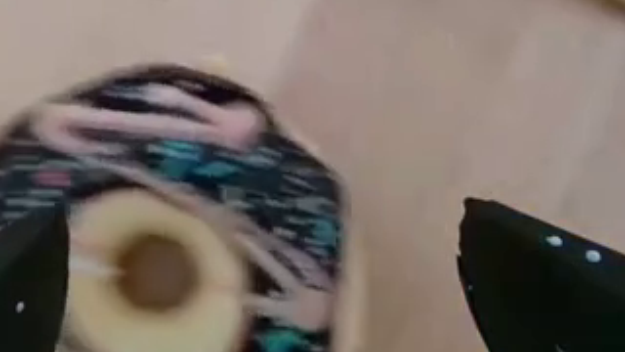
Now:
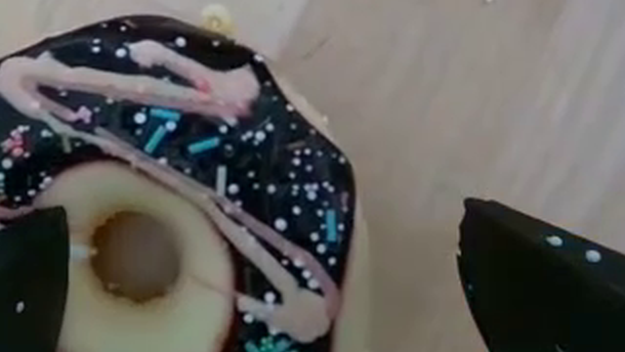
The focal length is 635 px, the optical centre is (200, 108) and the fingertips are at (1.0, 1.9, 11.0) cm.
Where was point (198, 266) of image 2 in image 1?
[212, 272]
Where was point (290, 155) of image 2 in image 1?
[288, 173]
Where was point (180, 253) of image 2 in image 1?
[197, 262]
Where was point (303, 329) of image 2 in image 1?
[306, 320]
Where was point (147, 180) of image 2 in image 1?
[165, 202]
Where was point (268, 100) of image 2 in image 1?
[265, 129]
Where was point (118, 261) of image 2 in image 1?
[146, 271]
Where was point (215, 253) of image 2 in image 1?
[227, 260]
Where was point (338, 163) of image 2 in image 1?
[330, 178]
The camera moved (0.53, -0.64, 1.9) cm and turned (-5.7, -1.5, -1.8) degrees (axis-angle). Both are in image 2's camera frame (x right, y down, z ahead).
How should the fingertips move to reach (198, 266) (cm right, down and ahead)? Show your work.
Match in image 1: (212, 272)
Lens distortion: small
Without the rotation = (212, 272) rotated by (5.7, 1.5, 1.8) degrees = (224, 207)
Shift in y = 207 - 266 = -59 px
Pixels from centre = 207 - 108 = 99 px
Depth = (focal length * move down - pixels from centre * move ahead) / shift = (635 * (-0.64) - 99 * 1.9) / (-59) = (-406.4 - 188.1) / (-59) = -594.5 / (-59) = 10.1 cm
Right of the camera = (x - centre x) * depth / focal length = (198 - 200) * 10.1 / 635 = 0.0 cm
Down from the camera = (y - centre y) * depth / focal length = (266 - 108) * 10.1 / 635 = 2.5 cm
From the fingertips = (right, down, depth) - fingertips = (0.0, 2.5, 10.1) - (1.0, 1.9, 11.0) = (-1.0, 0.6, -0.9) cm
Would the fingertips close on that exact spot? yes
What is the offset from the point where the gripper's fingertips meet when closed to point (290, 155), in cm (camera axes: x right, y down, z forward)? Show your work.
Match in image 1: (288, 173)
Lens distortion: small
Without the rotation = (288, 173) rotated by (5.7, 1.5, 1.8) degrees = (303, 113)
Shift in y = 113 - 155 = -42 px
Pixels from centre = 113 - 108 = 5 px
Depth = (focal length * move down - pixels from centre * move ahead) / shift = (635 * (-0.64) - 5 * 1.9) / (-42) = (-406.4 - 9.5) / (-42) = -415.9 / (-42) = 9.9 cm
Right of the camera = (x - centre x) * depth / focal length = (290 - 200) * 9.9 / 635 = 1.4 cm
Down from the camera = (y - centre y) * depth / focal length = (155 - 108) * 9.9 / 635 = 0.7 cm
From the fingertips = (right, down, depth) - fingertips = (1.4, 0.7, 9.9) - (1.0, 1.9, 11.0) = (0.4, -1.2, -1.1) cm
Would the fingertips close on that exact spot? maybe
